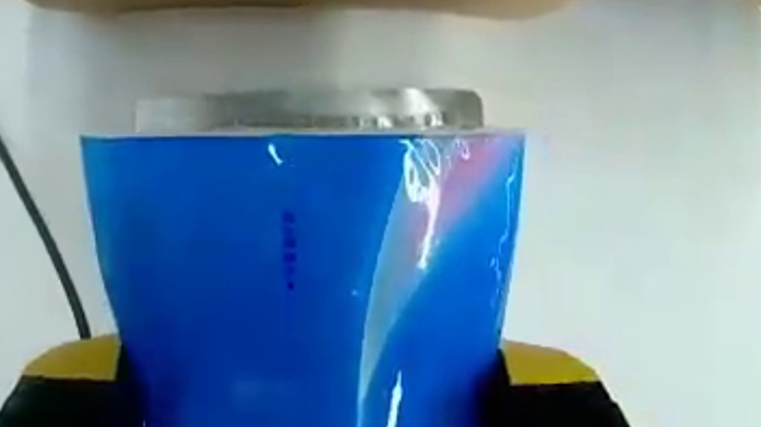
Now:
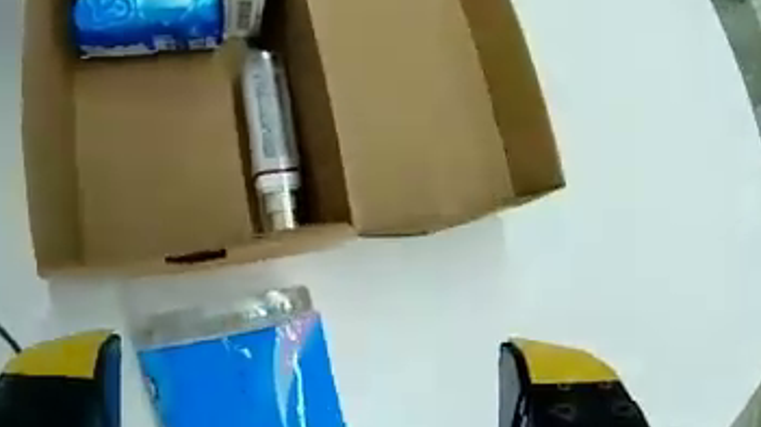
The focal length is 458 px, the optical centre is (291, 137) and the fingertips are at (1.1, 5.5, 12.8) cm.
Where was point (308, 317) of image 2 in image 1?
[485, 139]
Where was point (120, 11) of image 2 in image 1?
out of view
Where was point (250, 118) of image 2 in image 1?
out of view
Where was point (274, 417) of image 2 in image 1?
[346, 374]
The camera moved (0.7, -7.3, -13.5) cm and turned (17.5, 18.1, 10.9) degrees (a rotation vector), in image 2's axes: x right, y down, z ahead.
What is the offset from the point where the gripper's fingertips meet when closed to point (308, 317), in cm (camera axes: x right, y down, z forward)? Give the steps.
Match in image 1: (485, 139)
Lens distortion: too large to triangulate
Depth ~ 22.4 cm
Right of the camera ~ 0.9 cm
Down from the camera ~ 9.3 cm
Offset = (right, down, depth) - fingertips = (0.9, 9.3, 22.4) - (1.1, 5.5, 12.8) = (-0.2, 3.8, 9.6) cm
Between the fingers? no
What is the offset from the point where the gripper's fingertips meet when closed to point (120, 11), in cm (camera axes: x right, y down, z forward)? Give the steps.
Match in image 1: out of view, so can't triangulate
Depth ~ 26.4 cm
Right of the camera ~ -10.6 cm
Down from the camera ~ -7.8 cm
Offset = (right, down, depth) - fingertips = (-10.6, -7.8, 26.4) - (1.1, 5.5, 12.8) = (-11.7, -13.3, 13.6) cm
Between the fingers? no
